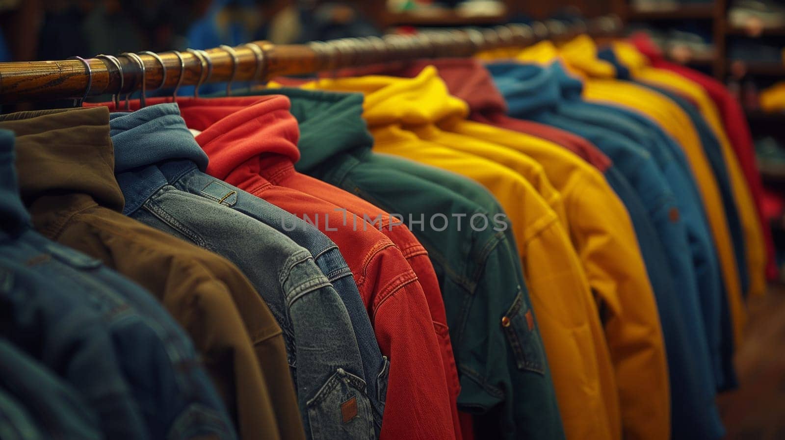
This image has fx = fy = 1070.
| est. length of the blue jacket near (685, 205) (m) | 0.74 |
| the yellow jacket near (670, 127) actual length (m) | 0.76 |
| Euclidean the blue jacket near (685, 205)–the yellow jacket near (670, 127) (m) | 0.37 |
